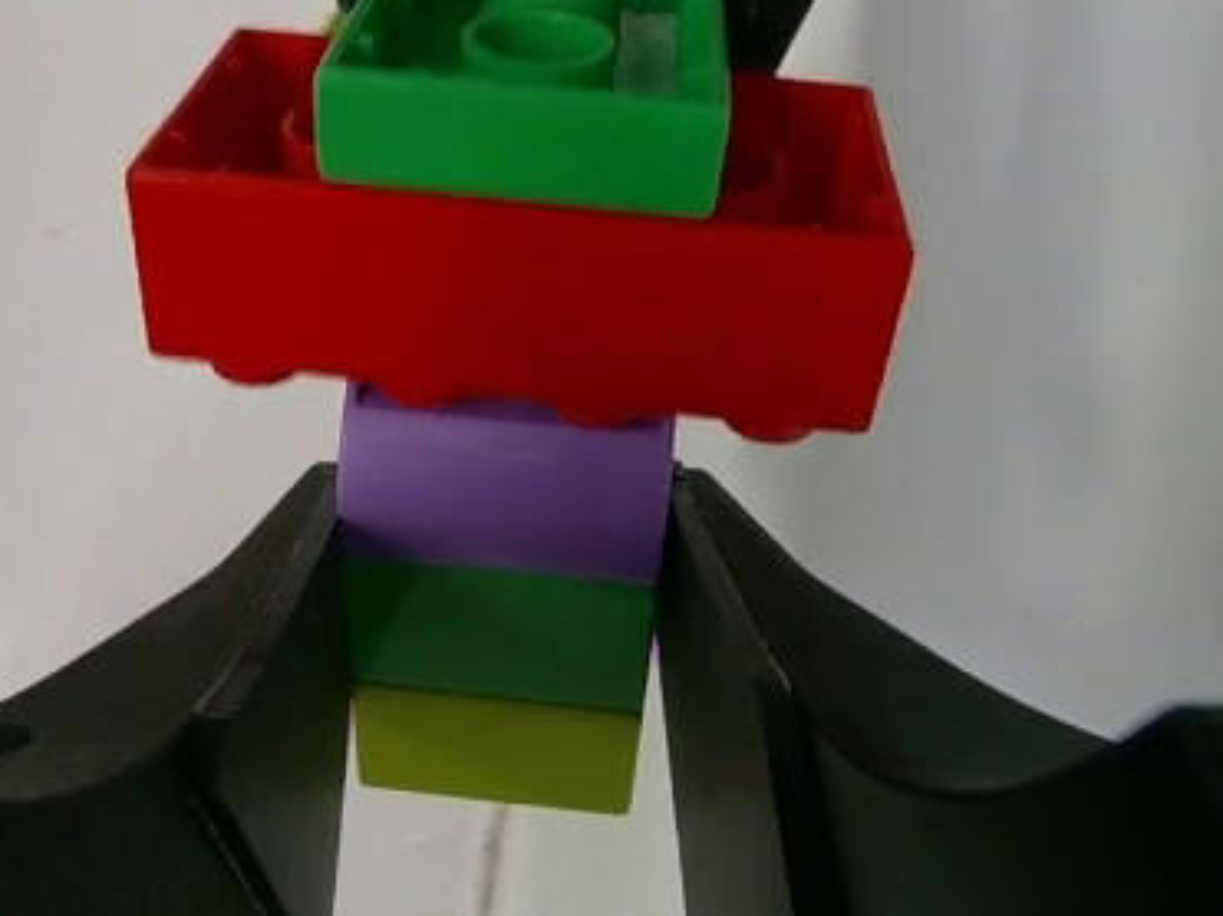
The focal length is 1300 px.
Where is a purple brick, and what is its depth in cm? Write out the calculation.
Location: (479, 482)
Endpoints: (341, 469), (666, 503)
Apparent size = √((666 − 341)² + (503 − 469)²) = 327 px
Physical size ≈ 3.0 cm
Depth = focal length × physical size / apparent size = 1300 × 3.0 / 327 = 11.9 cm
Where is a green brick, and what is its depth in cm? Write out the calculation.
Location: (413, 113)
Endpoints: (350, 16), (724, 50)
Apparent size = √((724 − 350)² + (50 − 16)²) = 376 px
Physical size ≈ 3.0 cm
Depth = focal length × physical size / apparent size = 1300 × 3.0 / 376 = 10.4 cm
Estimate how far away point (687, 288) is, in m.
0.10
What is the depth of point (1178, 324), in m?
0.27
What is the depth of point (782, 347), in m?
0.10
